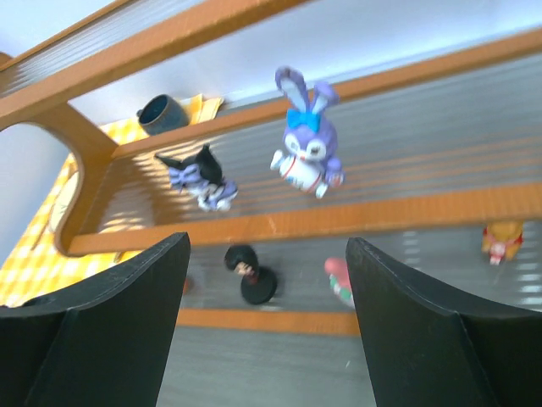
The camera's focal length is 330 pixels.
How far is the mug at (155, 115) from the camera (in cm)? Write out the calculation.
Real size ≈ 9.1 cm
Edges: (138, 121), (182, 107)
Size in pixels = √((182 - 138)² + (121 - 107)²) = 46 px
Depth = focal length × real size / size in pixels = 330 × 9.1 / 46 = 65.3 cm
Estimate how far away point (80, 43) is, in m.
0.238
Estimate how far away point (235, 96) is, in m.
0.648
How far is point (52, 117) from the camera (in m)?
0.344
